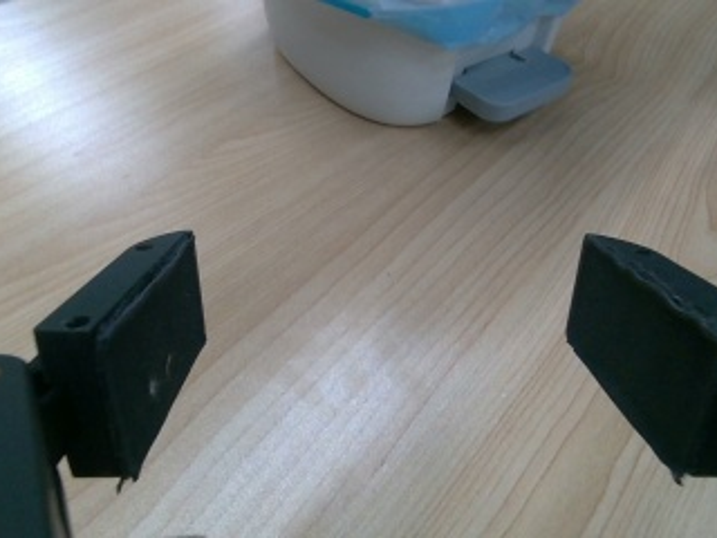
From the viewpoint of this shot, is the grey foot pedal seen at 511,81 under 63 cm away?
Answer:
yes
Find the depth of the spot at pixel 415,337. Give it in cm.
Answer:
20.7 cm
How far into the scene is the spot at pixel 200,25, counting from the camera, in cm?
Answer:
36.3 cm
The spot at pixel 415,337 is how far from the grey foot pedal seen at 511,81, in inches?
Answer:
6.4 in
